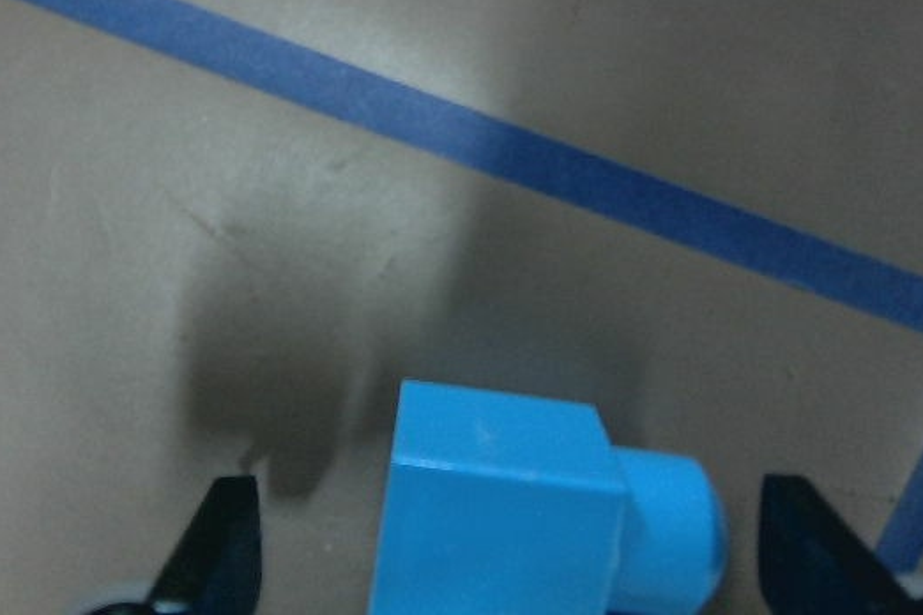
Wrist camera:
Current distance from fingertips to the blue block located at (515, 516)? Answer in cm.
3.2 centimetres
